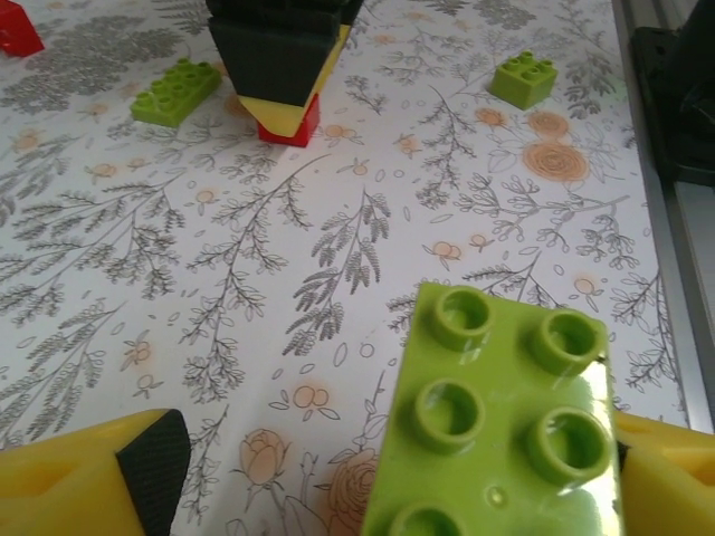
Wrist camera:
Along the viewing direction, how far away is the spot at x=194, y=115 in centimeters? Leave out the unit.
29.0

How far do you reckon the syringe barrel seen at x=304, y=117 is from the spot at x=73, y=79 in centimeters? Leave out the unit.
not in frame

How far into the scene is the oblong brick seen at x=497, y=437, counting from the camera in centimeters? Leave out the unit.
6.1

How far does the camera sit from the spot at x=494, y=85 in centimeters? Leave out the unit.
31.1

